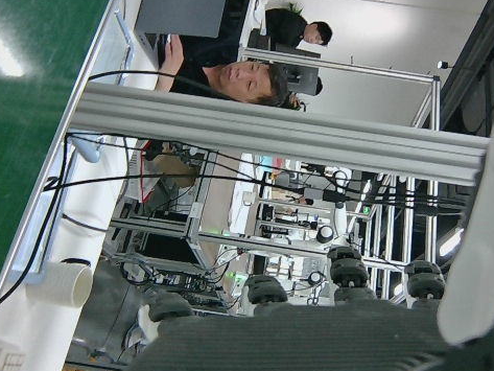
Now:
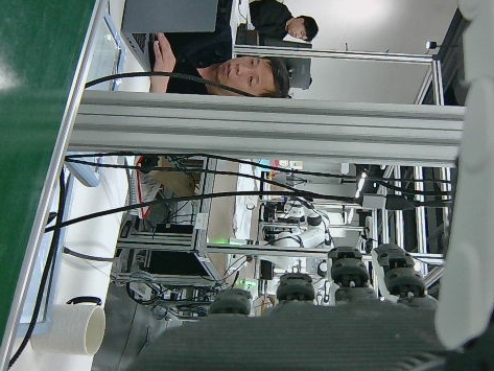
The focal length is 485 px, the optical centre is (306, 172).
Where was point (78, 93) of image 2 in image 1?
[82, 84]
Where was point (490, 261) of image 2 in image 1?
moved
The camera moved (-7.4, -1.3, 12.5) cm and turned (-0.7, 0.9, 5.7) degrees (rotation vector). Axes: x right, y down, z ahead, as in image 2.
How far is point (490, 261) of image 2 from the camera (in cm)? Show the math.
Match in image 1: it moved, so can't triangulate
Depth ~ 14.6 cm
